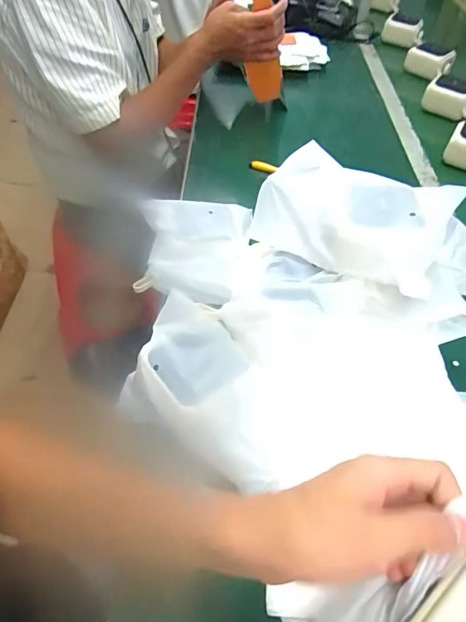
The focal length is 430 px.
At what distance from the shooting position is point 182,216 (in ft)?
1.791

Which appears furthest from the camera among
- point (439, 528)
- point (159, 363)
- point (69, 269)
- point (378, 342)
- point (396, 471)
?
point (69, 269)

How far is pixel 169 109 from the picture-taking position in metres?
0.819

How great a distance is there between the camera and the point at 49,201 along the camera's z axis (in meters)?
1.916

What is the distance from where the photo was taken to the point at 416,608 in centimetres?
24.3

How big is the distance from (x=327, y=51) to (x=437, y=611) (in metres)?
1.143

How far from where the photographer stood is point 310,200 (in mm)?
425

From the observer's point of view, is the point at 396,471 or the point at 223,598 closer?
the point at 396,471

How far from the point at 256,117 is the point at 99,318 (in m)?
0.721

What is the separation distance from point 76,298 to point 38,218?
0.855 m

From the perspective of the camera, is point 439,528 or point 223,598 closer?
point 439,528

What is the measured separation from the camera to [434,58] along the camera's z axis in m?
1.026

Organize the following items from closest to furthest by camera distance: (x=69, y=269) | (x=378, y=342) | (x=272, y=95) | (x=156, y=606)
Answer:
(x=156, y=606)
(x=378, y=342)
(x=272, y=95)
(x=69, y=269)

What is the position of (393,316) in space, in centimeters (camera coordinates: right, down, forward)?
(16.6, 0.6, 43.9)

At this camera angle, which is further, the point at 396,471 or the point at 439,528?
the point at 396,471

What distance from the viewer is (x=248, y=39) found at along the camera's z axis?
0.715 m

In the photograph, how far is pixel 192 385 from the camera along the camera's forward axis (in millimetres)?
379

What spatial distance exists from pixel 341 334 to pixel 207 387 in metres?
0.138

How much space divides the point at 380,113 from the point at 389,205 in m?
0.542

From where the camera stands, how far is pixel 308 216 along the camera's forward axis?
42.1 cm

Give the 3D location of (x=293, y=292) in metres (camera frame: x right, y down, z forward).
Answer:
(0.057, -0.017, 0.399)

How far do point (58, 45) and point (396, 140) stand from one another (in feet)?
2.003

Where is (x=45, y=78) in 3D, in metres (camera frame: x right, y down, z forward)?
(-0.293, -0.363, 0.679)
